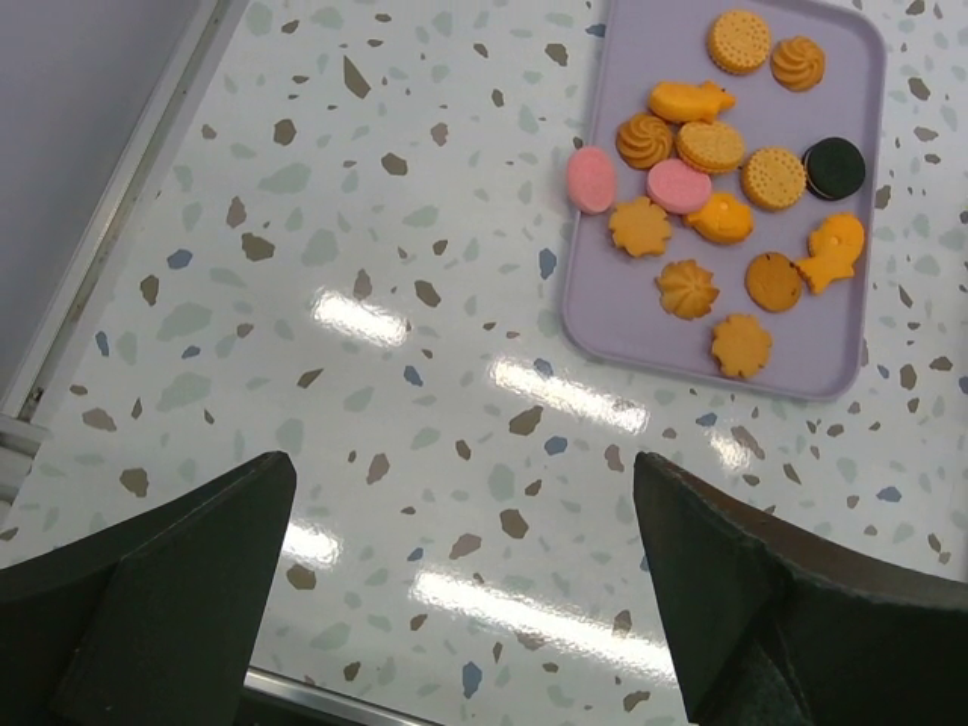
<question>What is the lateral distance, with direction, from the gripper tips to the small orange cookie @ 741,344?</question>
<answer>About 7.0 inches right.</answer>
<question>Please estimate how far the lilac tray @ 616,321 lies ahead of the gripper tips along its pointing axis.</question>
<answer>Roughly 8.4 inches ahead of the tips.</answer>
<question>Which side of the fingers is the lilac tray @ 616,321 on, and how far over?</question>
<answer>From here, 3.7 inches right.</answer>
